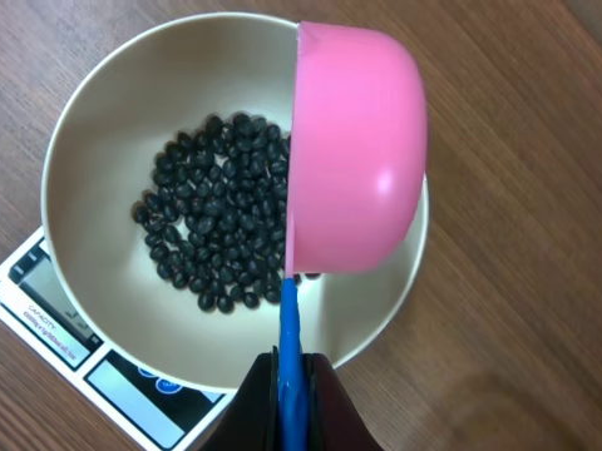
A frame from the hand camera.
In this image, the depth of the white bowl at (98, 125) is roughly 18.1 centimetres.
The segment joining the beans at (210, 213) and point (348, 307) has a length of 9.1 centimetres.
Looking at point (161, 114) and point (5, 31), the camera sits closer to point (161, 114).
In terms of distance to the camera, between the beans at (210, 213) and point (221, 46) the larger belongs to the beans at (210, 213).
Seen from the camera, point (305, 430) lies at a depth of 7.2 centimetres.
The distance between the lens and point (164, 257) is 22.1 centimetres.
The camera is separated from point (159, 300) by 21.2 centimetres.
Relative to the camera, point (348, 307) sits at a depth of 21.3 centimetres.
